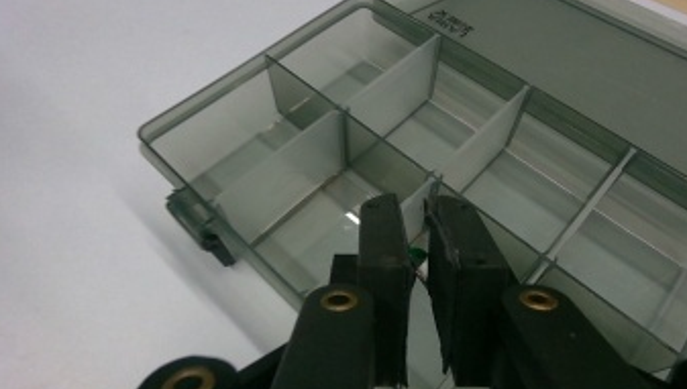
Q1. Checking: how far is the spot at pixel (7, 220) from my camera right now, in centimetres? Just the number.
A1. 20.6

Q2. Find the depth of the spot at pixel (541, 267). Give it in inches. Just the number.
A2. 5.5

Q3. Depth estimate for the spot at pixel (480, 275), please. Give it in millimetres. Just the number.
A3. 68

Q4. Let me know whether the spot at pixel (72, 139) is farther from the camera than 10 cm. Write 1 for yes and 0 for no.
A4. 1

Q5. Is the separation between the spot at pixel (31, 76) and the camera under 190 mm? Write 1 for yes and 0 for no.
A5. 0

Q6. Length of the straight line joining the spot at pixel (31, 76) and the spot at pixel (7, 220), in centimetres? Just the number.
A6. 9.4

